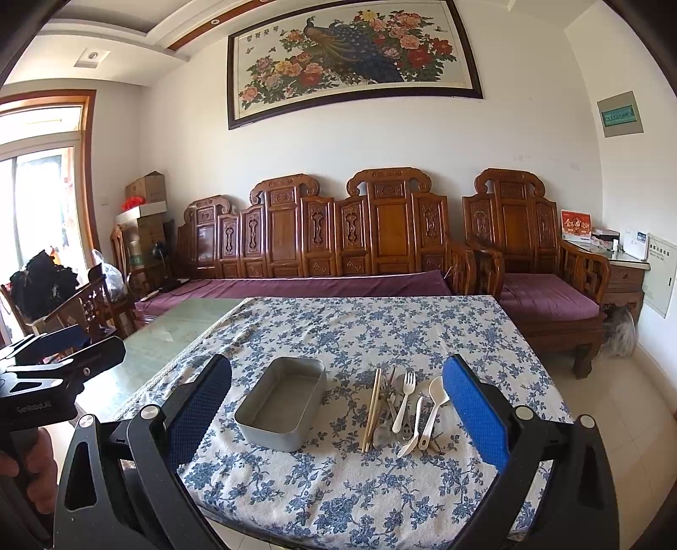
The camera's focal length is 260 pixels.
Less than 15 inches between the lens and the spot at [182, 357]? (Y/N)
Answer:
N
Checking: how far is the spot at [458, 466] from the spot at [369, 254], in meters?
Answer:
Approx. 1.365 meters
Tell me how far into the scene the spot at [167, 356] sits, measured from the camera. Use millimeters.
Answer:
Approx. 669 millimeters
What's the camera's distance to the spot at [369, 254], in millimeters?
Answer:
Approx. 1581 millimeters
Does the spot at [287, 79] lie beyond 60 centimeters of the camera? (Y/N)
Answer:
Y
